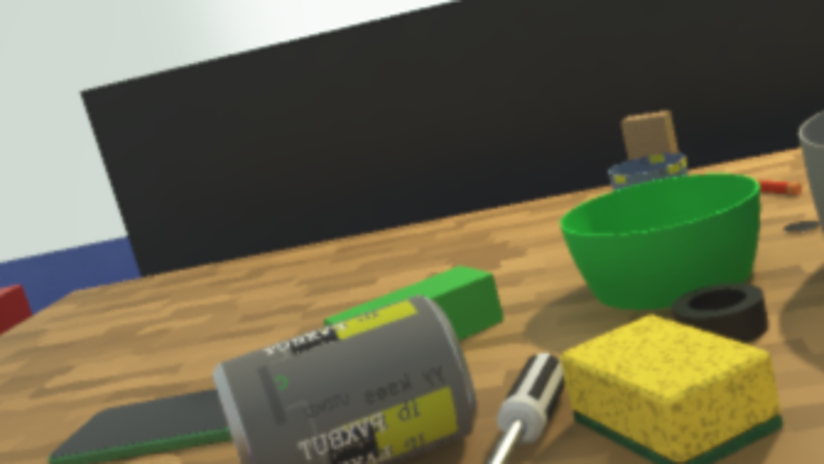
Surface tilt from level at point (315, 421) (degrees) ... 75
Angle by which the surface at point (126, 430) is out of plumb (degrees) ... 90
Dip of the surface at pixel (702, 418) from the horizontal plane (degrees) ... 90
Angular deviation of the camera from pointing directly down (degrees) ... 78
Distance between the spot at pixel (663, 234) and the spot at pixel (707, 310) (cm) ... 5.2
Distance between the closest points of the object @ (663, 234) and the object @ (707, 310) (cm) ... 2.3
